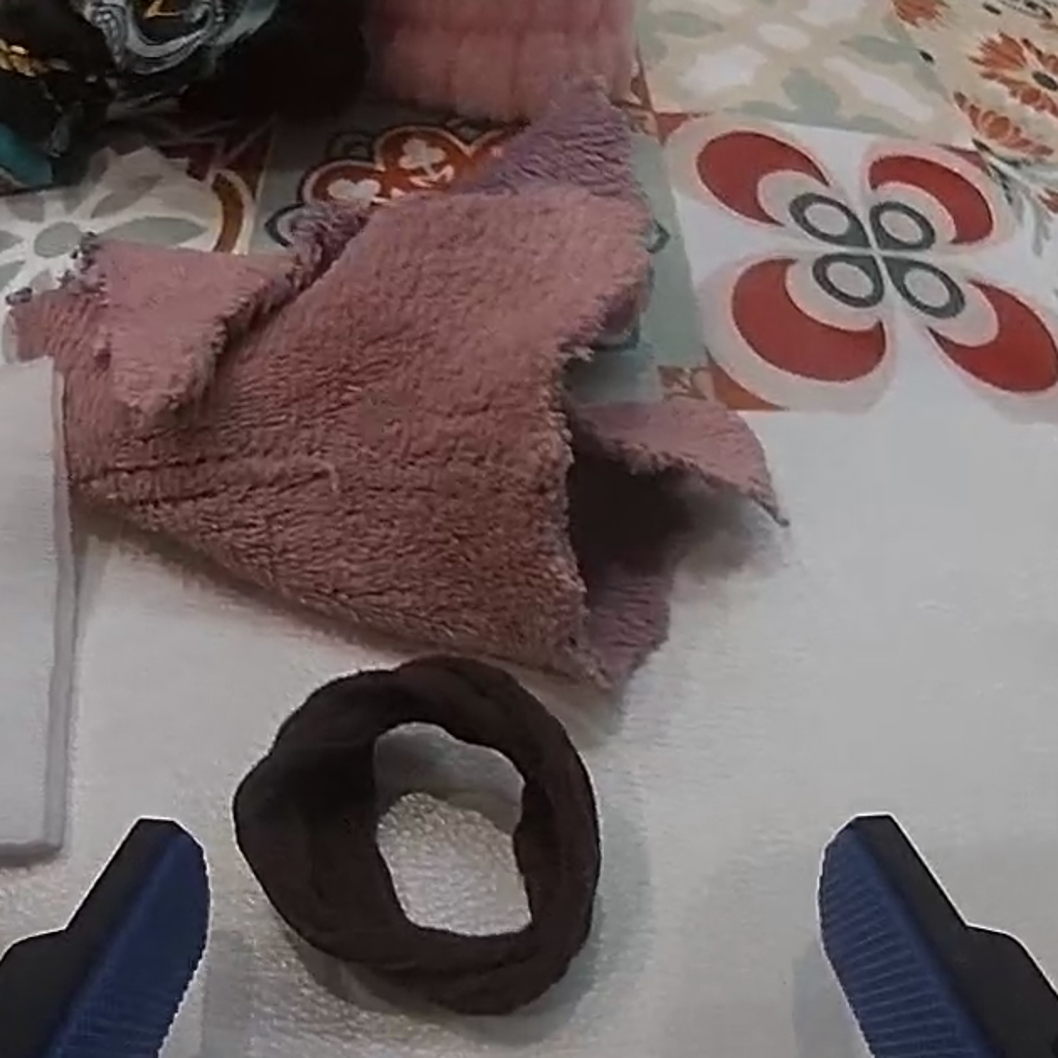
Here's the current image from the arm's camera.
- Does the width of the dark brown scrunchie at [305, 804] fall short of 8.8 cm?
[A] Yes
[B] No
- A
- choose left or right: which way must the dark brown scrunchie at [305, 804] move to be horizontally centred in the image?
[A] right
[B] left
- A
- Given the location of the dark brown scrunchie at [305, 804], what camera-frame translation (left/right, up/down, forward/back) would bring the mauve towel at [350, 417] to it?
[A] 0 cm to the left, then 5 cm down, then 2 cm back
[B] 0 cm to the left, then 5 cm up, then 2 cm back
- A
